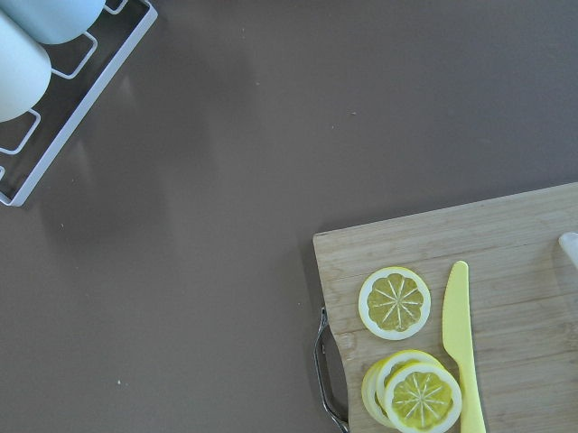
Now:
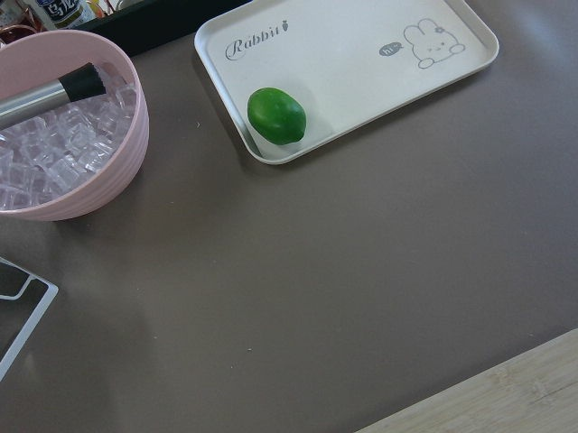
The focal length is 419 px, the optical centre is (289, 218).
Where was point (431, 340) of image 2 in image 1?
[543, 141]
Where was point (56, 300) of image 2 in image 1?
[156, 26]
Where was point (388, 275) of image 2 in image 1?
[518, 68]
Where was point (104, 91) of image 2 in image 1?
out of view
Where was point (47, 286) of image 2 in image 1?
[147, 8]
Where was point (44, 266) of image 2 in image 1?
out of view
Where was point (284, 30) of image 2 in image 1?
out of view
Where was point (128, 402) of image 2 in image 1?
[224, 140]
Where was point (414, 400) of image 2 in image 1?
[509, 193]
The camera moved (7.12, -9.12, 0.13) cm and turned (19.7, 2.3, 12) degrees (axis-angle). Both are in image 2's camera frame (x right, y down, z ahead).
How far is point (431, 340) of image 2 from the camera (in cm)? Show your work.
In image 1: (543, 141)
Lens distortion: small
With the camera's turn undone = (543, 141) rotated by (-19.7, -2.3, -12) degrees = (509, 238)
Parallax in y = 238 - 340 = -102 px
Pixels from centre = 238 - 218 = 20 px
Depth = (focal length * move down - pixels from centre * move ahead) / parallax = (419 * (-9.12) - 20 * 0.13) / (-102) = (-3821.28 - 2.6) / (-102) = -3823.88 / (-102) = 37.5 cm
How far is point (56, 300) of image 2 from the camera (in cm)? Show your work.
In image 1: (156, 26)
Lens distortion: small
With the camera's turn undone = (156, 26) rotated by (-19.7, -2.3, -12) degrees = (128, 210)
Parallax in y = 210 - 300 = -90 px
Pixels from centre = 210 - 218 = -8 px
Depth = (focal length * move down - pixels from centre * move ahead) / parallax = (419 * (-9.12) - (-8) * 0.13) / (-90) = (-3821.28 - (-1.04)) / (-90) = -3820.24 / (-90) = 42.4 cm
